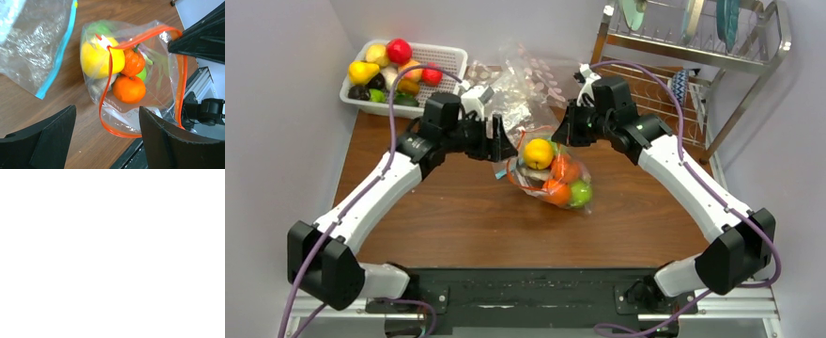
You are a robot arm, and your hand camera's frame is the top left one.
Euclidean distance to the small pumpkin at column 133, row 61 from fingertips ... 14.9 cm.
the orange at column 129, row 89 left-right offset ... Right by 3.7 cm.
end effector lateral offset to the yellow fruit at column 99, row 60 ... Left by 1.6 cm.
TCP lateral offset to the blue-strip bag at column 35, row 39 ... Left by 14.8 cm.
